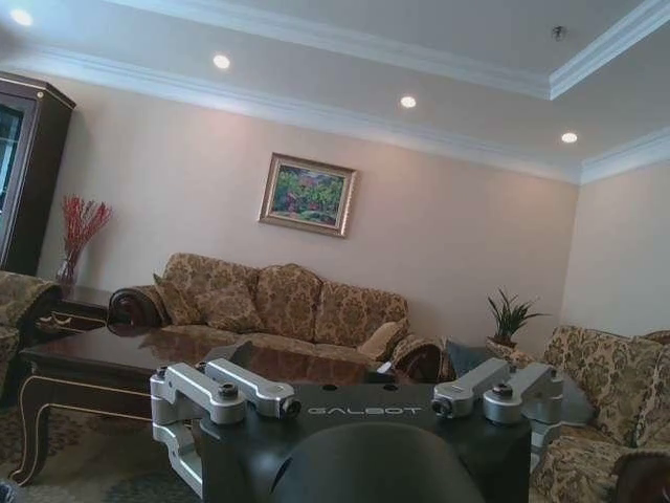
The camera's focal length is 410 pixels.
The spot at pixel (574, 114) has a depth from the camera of 10.3 ft.
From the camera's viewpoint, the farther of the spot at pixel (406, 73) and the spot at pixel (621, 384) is the spot at pixel (406, 73).
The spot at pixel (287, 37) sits 9.2 ft from the camera.
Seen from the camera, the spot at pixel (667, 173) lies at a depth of 10.2 ft.
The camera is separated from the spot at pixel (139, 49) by 11.1 ft.
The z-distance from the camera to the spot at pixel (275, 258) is 12.3 ft.
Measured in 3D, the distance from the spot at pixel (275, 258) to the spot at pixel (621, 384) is 8.8 ft.
